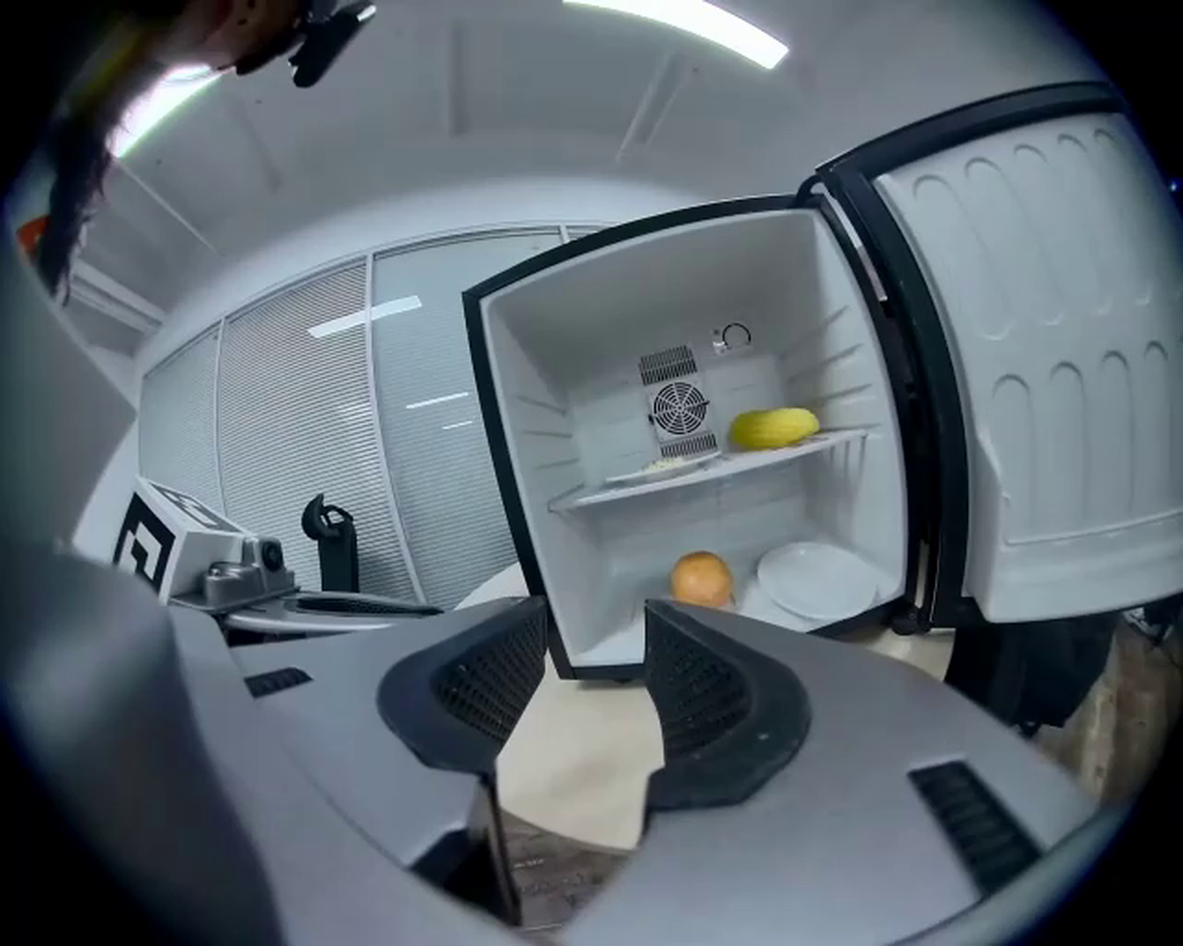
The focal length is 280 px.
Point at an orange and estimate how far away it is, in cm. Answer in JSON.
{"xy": [699, 577], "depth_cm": 28.3}
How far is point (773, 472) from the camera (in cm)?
39.8
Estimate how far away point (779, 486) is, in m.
0.396
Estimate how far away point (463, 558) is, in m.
1.157
